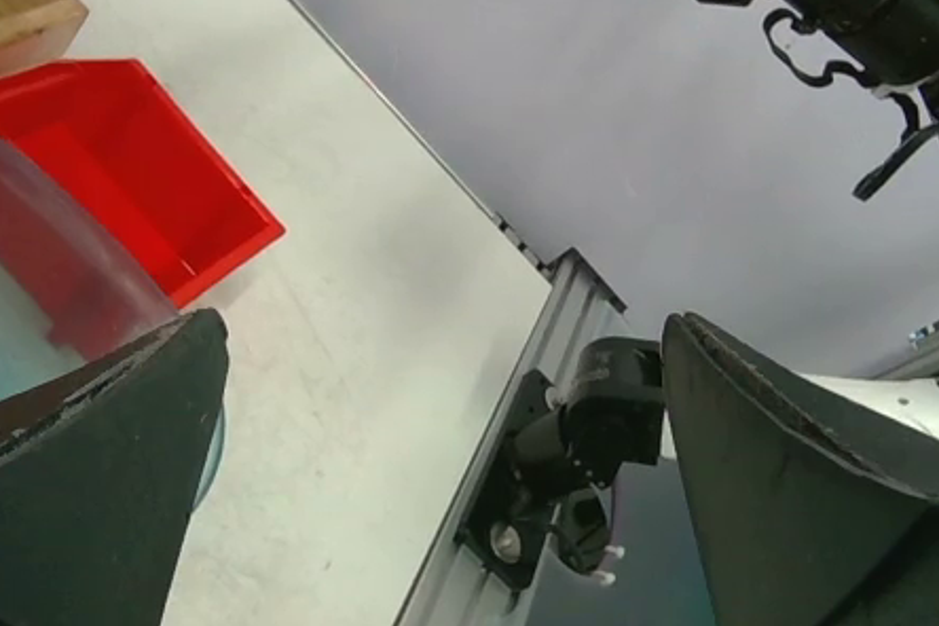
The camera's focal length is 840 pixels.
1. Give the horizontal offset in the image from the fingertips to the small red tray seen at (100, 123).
Left 24 cm
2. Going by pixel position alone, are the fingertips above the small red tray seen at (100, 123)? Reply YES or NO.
NO
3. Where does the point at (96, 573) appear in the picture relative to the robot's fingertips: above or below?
Below
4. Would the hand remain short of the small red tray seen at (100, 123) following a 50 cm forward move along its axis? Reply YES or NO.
NO
